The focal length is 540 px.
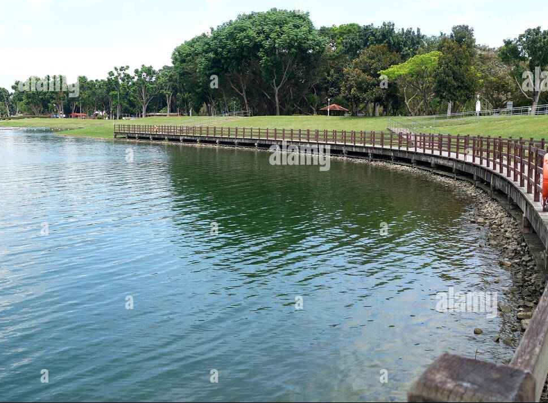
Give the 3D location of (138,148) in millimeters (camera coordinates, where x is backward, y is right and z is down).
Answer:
(-69400, -17304, -6862)

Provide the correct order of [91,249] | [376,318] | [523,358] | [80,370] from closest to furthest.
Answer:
[523,358] → [80,370] → [376,318] → [91,249]

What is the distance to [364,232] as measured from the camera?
19.9 meters

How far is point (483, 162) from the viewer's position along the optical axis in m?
31.3

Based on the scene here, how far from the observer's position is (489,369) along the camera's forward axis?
190 cm

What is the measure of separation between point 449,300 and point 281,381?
5212 mm

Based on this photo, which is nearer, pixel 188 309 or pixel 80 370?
pixel 80 370

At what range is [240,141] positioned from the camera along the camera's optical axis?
68.1 meters

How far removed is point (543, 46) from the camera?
68.5 meters

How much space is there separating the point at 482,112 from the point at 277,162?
115 feet

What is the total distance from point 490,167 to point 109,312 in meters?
21.2

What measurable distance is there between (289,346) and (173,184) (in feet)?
80.2

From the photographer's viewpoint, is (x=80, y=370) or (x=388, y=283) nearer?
(x=80, y=370)

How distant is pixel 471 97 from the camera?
69.3 meters

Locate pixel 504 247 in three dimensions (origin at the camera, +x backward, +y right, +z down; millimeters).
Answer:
(-16855, 7334, 1469)

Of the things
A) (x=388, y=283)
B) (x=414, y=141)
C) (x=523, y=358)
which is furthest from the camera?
(x=414, y=141)

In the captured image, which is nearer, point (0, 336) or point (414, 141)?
point (0, 336)

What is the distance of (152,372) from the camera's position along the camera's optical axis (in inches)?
380

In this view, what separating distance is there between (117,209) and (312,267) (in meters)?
13.0

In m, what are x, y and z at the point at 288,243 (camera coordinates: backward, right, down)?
(-18.45, 0.51, 1.44)

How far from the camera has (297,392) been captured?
885cm

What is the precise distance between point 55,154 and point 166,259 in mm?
45111

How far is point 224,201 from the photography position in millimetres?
27309
